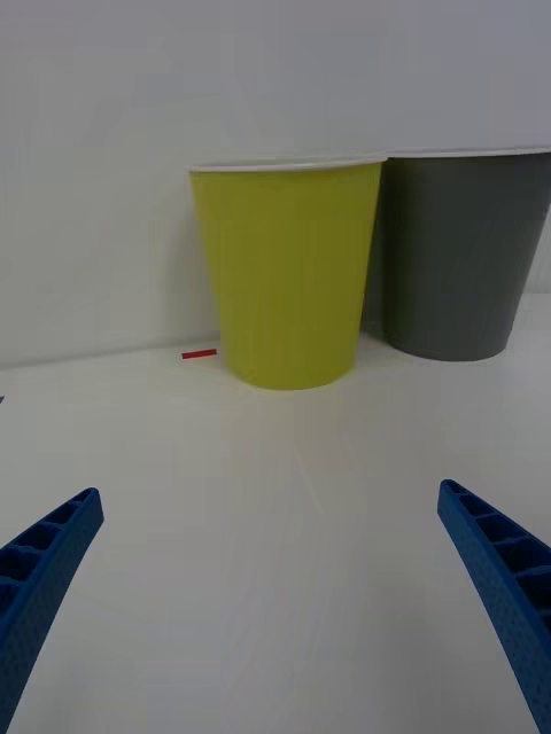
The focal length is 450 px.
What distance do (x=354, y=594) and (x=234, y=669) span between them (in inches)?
3.15

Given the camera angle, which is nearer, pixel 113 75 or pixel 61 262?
pixel 113 75

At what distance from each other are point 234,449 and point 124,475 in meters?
0.098

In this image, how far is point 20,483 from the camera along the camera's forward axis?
1.266 feet

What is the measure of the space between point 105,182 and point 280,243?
0.251 meters

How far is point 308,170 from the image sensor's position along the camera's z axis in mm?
381

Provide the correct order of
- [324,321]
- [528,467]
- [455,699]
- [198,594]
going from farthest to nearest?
[324,321]
[528,467]
[198,594]
[455,699]

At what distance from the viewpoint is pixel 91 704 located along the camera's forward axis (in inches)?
8.76

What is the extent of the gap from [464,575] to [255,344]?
0.296 metres

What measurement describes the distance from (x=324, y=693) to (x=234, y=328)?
349 mm

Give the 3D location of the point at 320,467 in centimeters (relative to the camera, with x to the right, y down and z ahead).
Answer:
(4.0, 8.3, 38.2)

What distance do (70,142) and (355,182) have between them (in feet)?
1.068

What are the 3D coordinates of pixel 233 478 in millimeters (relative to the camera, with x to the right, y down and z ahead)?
(-34, 91, 375)

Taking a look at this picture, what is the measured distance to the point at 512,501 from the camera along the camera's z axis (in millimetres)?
331

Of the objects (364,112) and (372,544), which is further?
(364,112)

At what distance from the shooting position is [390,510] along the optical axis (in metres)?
0.331

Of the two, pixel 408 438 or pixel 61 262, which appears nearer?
pixel 408 438

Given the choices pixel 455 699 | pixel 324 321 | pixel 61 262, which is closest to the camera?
pixel 455 699

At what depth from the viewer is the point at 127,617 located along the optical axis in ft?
0.867

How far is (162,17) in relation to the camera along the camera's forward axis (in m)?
0.471

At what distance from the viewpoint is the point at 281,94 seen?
527 millimetres

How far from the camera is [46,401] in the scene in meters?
0.513

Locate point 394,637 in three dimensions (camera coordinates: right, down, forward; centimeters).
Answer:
(6.5, 14.6, 24.3)
